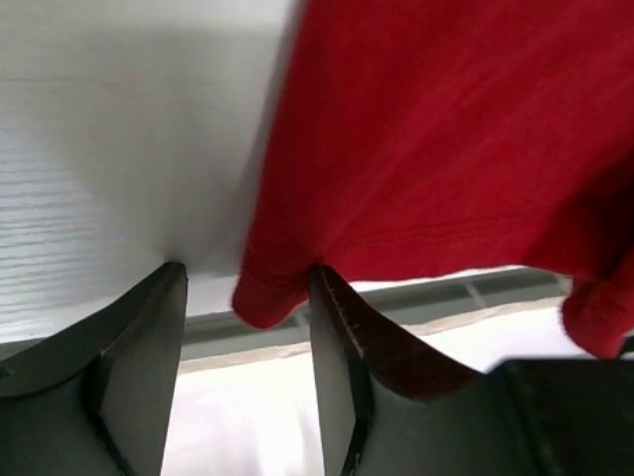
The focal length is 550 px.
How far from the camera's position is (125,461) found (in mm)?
85

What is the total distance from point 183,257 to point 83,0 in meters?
0.076

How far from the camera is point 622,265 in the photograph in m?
0.192

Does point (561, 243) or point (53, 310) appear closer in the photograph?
point (53, 310)

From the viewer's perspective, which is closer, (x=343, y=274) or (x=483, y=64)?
(x=483, y=64)

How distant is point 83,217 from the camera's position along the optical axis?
0.115m

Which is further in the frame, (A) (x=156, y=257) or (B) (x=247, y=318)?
(B) (x=247, y=318)

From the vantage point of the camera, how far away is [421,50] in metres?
0.104

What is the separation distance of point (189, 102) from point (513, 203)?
0.112m

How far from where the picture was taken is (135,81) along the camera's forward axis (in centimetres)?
9.0

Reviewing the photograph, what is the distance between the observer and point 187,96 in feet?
0.319

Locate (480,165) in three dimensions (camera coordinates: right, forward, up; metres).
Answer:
(0.043, 0.148, 0.019)

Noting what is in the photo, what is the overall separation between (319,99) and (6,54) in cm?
5.6

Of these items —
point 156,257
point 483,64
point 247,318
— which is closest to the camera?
point 483,64

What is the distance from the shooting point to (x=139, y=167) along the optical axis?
0.108m

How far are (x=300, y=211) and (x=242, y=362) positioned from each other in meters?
0.093

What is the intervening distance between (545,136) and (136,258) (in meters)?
0.111

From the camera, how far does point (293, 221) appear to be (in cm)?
13.2

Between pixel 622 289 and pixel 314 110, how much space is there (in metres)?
0.139

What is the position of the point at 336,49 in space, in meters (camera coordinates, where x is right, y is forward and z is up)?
(0.003, 0.097, 0.034)

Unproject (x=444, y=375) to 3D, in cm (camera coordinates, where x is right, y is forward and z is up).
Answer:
(1.7, 7.6, -1.8)

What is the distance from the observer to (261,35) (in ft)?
0.301

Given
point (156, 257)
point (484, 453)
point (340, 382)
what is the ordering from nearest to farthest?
1. point (484, 453)
2. point (340, 382)
3. point (156, 257)
